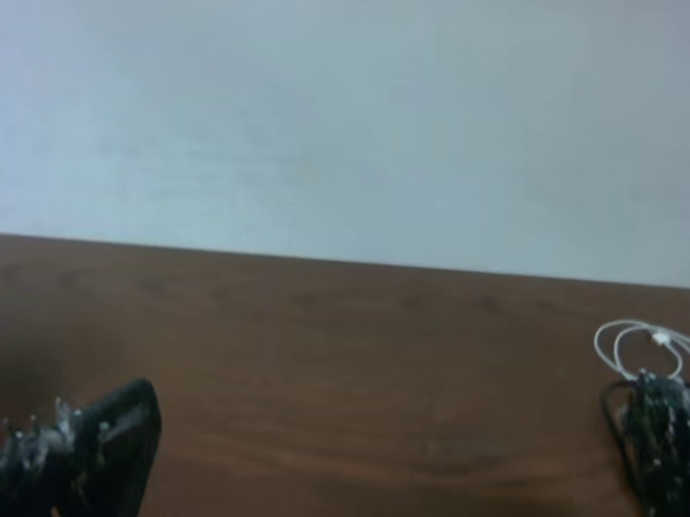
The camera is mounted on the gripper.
Is the spot at pixel <61, 114> or the spot at pixel <654, 484> the nearer one?
A: the spot at pixel <654, 484>
B: the spot at pixel <61, 114>
A: the spot at pixel <654, 484>
Can you tell how far the spot at pixel <2, 302> is from the camera?
A: 88 centimeters
B: 58 centimeters
C: 135 centimeters
B: 58 centimeters
Can you tell how far the spot at pixel <293, 170> is from the camera?
A: 62 centimeters
B: 29 centimeters
C: 7 centimeters
D: 14 centimeters
A: 62 centimeters
Give the depth of the spot at pixel <361, 175> relative to the camera.
A: 115 centimeters
B: 61 centimeters
C: 17 centimeters
D: 32 centimeters
B: 61 centimeters
How far apart, point to point, are the spot at pixel <361, 175> and the spot at pixel <472, 259>?
A: 19 centimeters
B: 13 centimeters
A: 19 centimeters
Looking at this photo, what's the depth of the spot at pixel <13, 78>?
A: 129 centimeters
B: 62 centimeters
B: 62 centimeters
How long would a straight line from the spot at pixel <61, 114> to the spot at pixel <293, 170> be?
A: 17 centimeters
B: 31 centimeters
B: 31 centimeters
